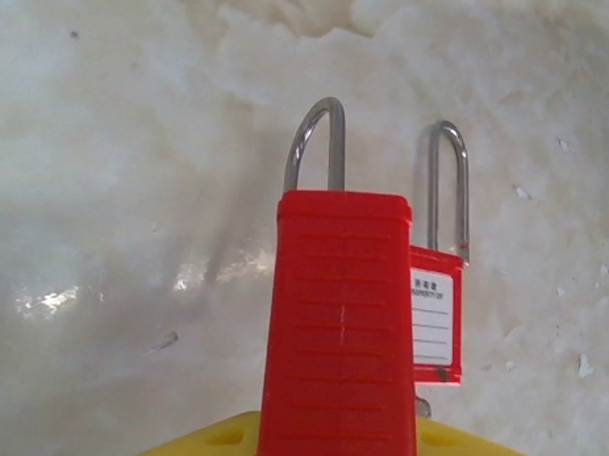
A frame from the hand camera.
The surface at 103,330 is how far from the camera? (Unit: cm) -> 13.3 centimetres
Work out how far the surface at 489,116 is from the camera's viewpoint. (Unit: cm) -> 23.6 centimetres
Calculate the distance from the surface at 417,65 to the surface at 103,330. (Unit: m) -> 0.156 metres
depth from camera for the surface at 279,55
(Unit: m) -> 0.175 metres
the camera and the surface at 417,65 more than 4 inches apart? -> yes
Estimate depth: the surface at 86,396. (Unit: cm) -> 12.8 centimetres
